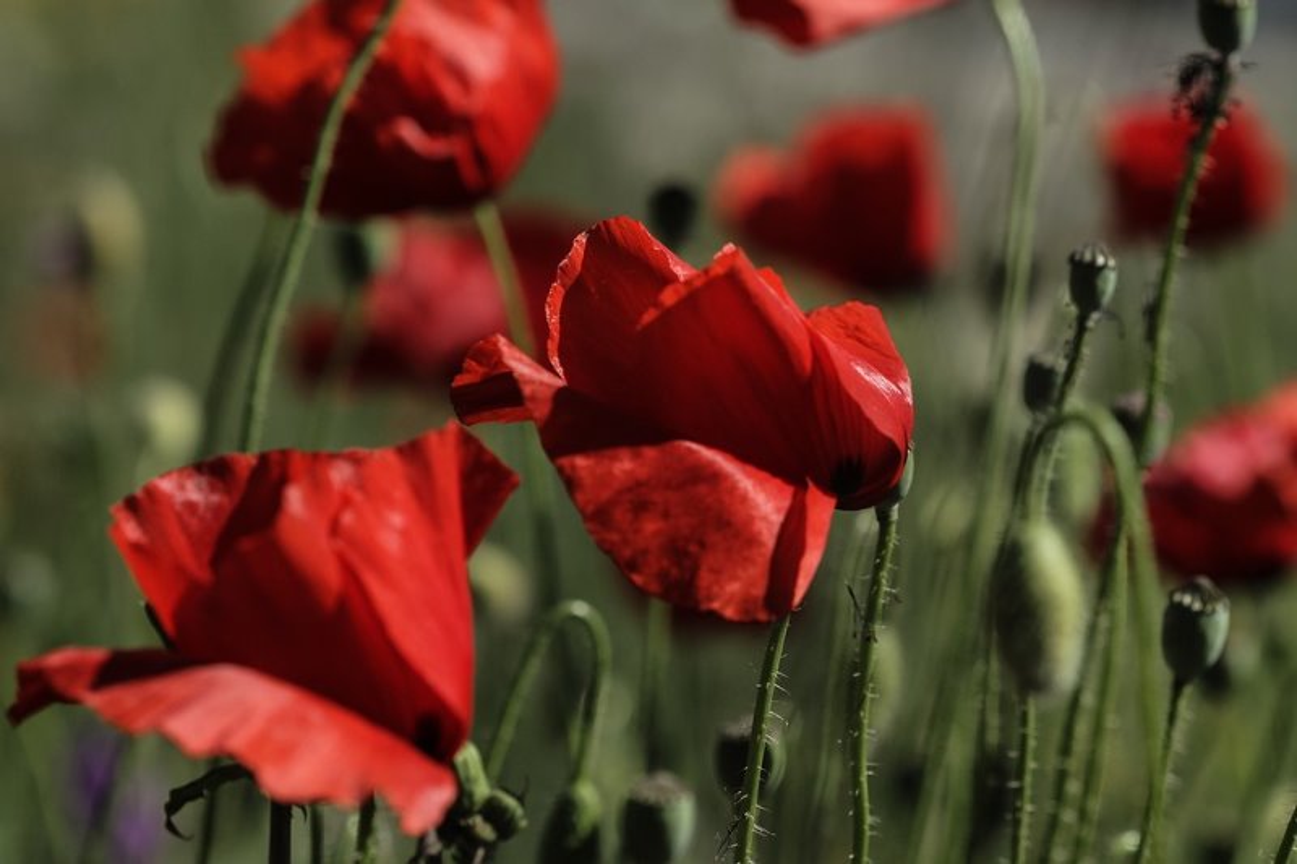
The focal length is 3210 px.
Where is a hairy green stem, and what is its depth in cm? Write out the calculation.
Location: (1174, 252)
Endpoints: (1142, 462), (1219, 57)
Size in the image = √((1219 - 1142)² + (462 - 57)²) = 412 px
Real size ≈ 5.9 cm
Depth = focal length · real size / size in the image = 3210 · 5.9 / 412 = 46.0 cm
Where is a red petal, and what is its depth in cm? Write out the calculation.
Location: (245, 727)
Endpoints: (21, 665), (456, 791)
Size in the image = √((456 - 21)² + (791 - 665)²) = 453 px
Real size ≈ 5.1 cm
Depth = focal length · real size / size in the image = 3210 · 5.1 / 453 = 36.1 cm
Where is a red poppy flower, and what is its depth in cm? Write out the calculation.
Location: (300, 621)
Endpoints: (13, 704), (509, 490)
Size in the image = √((509 - 13)² + (704 - 490)²) = 540 px
Real size ≈ 6.4 cm
Depth = focal length · real size / size in the image = 3210 · 6.4 / 540 = 38.0 cm
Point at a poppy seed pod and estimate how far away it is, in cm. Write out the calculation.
Location: (1040, 610)
Endpoints: (1033, 519), (1046, 694)
Size in the image = √((1046 - 1033)² + (694 - 519)²) = 175 px
Real size ≈ 2.3 cm
Depth = focal length · real size / size in the image = 3210 · 2.3 / 175 = 42.2 cm
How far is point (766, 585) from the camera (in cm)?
37.7
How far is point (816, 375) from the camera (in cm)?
39.3
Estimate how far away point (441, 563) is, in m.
0.386
